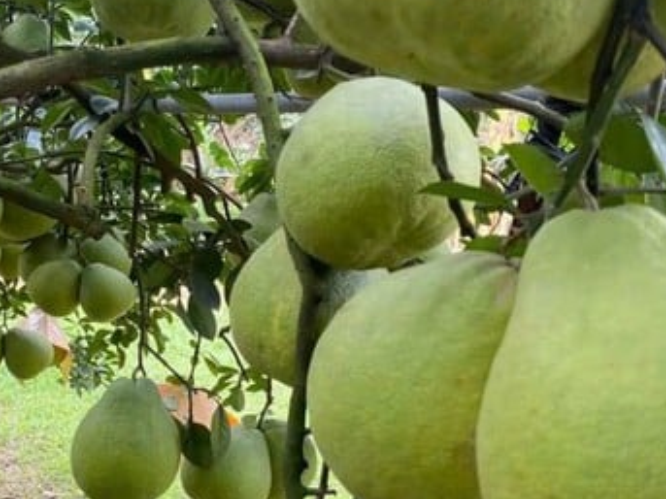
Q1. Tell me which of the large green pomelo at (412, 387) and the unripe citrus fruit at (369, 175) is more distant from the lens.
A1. the unripe citrus fruit

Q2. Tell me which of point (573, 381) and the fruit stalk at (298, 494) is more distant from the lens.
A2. the fruit stalk at (298, 494)

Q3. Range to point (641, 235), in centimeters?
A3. 78.8 centimeters

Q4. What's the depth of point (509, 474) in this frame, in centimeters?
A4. 74.5 centimeters

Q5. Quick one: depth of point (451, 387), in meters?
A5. 0.832 meters

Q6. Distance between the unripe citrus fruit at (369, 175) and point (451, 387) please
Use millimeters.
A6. 259 millimeters

